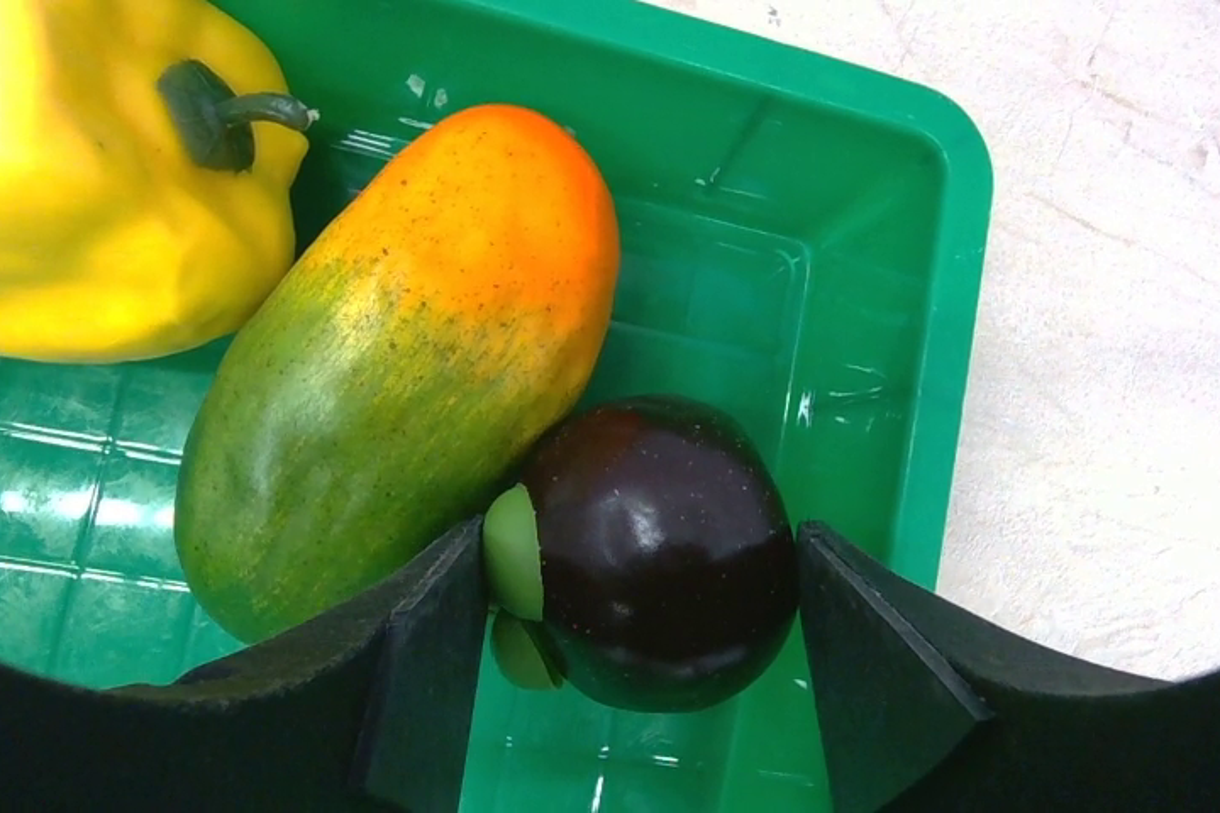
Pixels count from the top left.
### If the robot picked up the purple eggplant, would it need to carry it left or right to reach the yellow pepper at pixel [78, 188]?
left

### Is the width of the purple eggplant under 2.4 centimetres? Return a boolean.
False

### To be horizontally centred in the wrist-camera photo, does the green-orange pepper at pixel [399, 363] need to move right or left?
right

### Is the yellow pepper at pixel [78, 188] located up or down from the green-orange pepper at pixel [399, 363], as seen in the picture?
up

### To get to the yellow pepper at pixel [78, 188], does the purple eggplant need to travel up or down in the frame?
up

